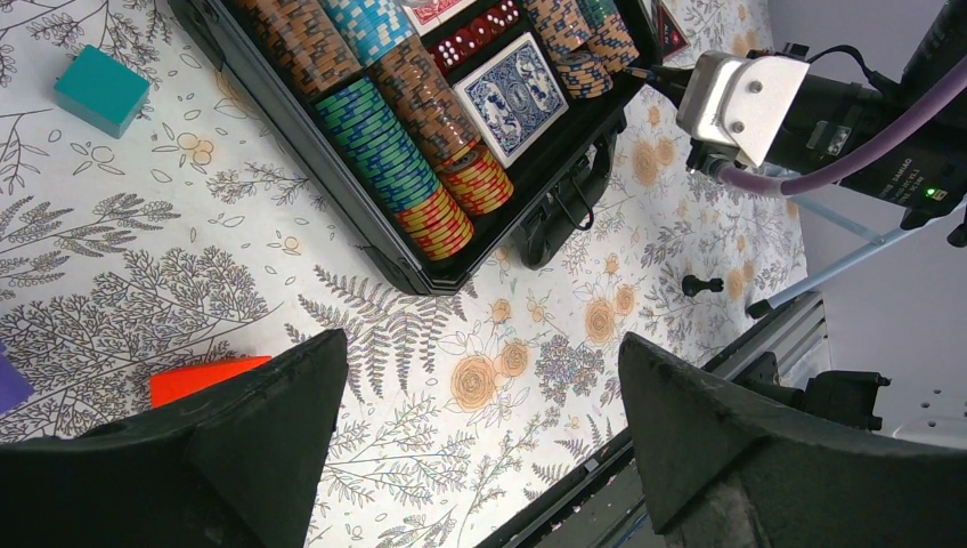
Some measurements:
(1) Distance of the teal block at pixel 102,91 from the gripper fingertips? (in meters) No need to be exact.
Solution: Roughly 0.20 m
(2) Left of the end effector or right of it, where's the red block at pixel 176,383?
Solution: Left
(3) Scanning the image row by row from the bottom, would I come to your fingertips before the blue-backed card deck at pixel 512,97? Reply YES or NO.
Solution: YES
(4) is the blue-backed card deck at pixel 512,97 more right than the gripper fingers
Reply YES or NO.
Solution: YES
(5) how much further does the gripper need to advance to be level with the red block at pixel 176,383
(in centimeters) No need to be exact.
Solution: Roughly 3 cm
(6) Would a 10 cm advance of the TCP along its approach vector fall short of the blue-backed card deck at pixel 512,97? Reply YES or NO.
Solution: YES
